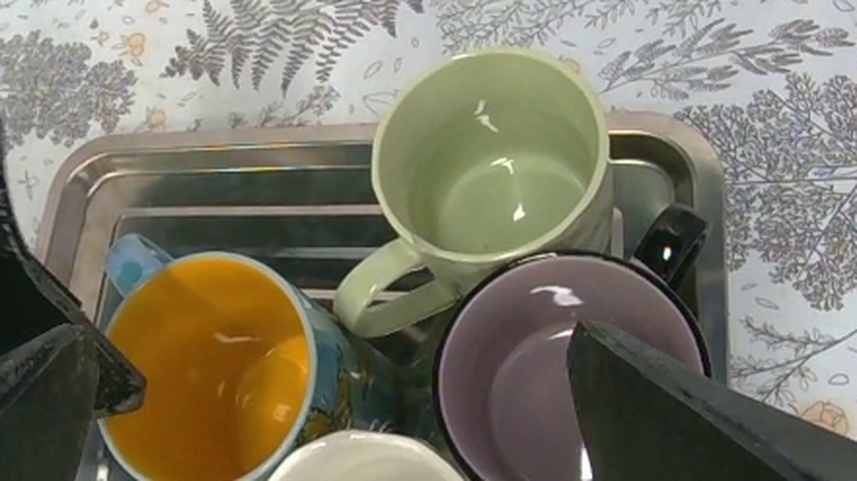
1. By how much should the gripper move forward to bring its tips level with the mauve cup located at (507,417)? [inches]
2.4 in
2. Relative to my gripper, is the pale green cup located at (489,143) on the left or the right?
right
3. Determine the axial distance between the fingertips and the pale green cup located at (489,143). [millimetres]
197 mm
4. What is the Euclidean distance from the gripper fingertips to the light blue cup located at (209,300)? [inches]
7.1 in
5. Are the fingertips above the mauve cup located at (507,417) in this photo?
yes
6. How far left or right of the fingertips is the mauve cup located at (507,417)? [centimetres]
right: 6.1 cm
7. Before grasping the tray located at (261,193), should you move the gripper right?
no
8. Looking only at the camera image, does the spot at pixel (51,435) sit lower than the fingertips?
yes
